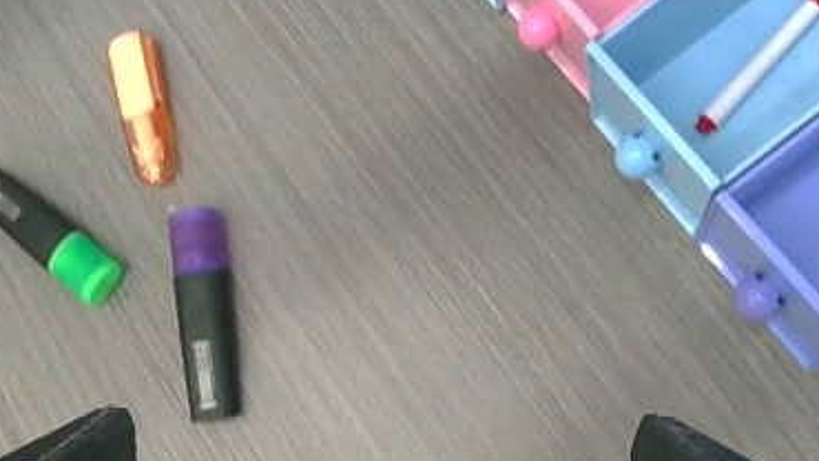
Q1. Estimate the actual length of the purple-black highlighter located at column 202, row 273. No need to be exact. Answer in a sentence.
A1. It's 106mm long.

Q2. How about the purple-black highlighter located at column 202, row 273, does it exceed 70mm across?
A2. no

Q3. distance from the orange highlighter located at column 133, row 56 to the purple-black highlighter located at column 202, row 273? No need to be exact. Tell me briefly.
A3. Looks like 128mm.

